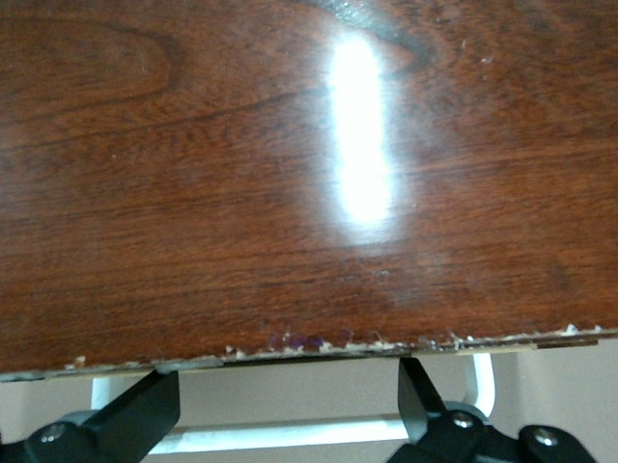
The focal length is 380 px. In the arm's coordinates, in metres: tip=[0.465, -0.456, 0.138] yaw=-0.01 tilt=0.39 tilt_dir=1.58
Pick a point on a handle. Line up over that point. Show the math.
Handle: pixel (290, 434)
Where the gripper would land: (302, 365)
Offset right in the picture ≈ 0.001 m
Offset up in the picture ≈ -0.022 m
Picture right, in the arm's axes = (cos(yaw), sin(yaw)) = (cos(-0.01), sin(-0.01)) = (1.000, -0.010)
Picture up, in the arm's axes = (-sin(yaw), cos(yaw)) = (0.010, 1.000)
Move = offset right × picture right + offset up × picture up = 0.001 × (1.000, -0.010) + (-0.022) × (0.010, 1.000) = (0.001, -0.022) m
Goal = tip + move = (0.465, -0.456) + (0.001, -0.022) = (0.466, -0.478) m
Distance to move = √(0.001² + (-0.022)²) = 0.022 m
Lined up before the move (within 0.02 m)? 0.022 ≥ 0.02, so no
